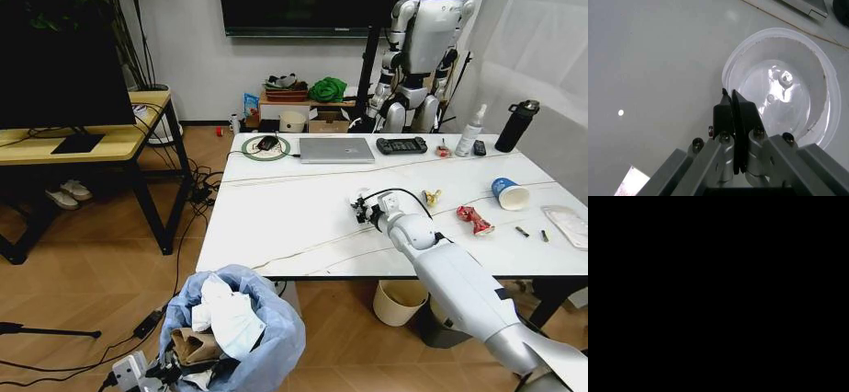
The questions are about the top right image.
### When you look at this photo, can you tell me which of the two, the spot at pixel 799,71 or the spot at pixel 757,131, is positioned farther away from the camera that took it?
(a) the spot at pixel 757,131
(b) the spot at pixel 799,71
(b) the spot at pixel 799,71

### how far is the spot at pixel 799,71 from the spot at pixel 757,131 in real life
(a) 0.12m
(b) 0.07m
(a) 0.12m

